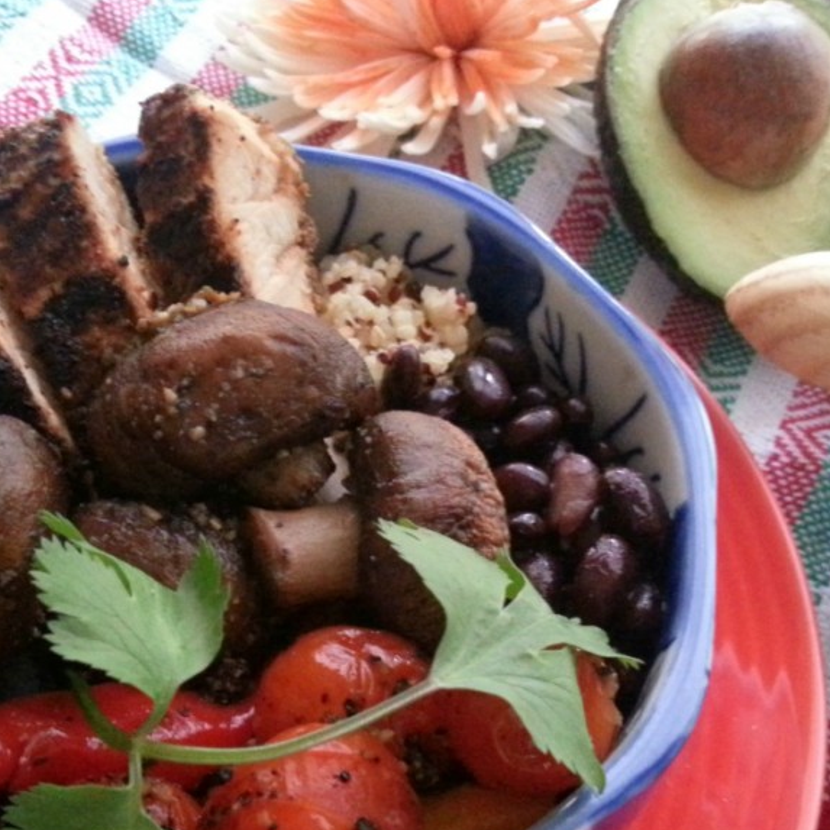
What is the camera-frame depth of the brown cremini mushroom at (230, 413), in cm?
20.1
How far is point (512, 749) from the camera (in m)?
0.19
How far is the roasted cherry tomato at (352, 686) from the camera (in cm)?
19.1
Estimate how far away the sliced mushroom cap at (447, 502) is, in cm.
20.3
